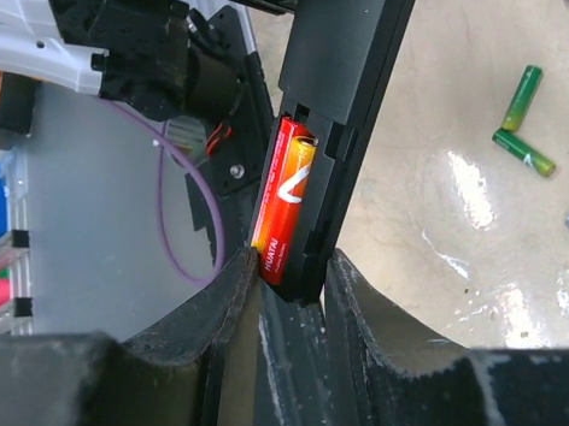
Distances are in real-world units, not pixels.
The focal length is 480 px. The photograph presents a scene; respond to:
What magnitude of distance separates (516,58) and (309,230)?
264 mm

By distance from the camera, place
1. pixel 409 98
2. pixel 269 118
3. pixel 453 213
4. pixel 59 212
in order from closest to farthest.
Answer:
pixel 453 213 → pixel 409 98 → pixel 269 118 → pixel 59 212

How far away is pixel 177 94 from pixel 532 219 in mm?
283

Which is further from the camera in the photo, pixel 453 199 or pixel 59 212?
pixel 59 212

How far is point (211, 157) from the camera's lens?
479 millimetres

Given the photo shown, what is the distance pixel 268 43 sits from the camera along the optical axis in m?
0.465

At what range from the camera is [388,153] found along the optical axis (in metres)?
0.368

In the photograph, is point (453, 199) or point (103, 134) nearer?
point (453, 199)

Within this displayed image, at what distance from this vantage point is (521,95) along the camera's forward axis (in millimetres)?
299

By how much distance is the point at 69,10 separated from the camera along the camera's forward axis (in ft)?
0.860

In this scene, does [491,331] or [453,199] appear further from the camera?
[453,199]

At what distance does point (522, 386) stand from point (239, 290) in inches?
3.08

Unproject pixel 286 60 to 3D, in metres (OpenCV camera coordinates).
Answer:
(0.001, -0.042, 0.129)

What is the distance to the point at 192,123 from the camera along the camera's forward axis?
0.497 m

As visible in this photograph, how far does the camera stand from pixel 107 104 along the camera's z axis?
0.634 metres

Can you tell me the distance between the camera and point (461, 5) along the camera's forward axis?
340mm

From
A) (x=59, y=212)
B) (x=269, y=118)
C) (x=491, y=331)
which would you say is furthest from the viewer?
(x=59, y=212)

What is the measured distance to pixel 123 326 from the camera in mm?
562

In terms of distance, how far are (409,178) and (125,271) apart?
368mm

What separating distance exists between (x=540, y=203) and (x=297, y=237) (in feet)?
0.755

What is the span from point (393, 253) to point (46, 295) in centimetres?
55.2

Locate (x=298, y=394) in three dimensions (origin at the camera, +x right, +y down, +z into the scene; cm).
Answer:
(1.2, 15.0, 39.5)

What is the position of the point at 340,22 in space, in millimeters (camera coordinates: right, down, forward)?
(13, -45, 110)
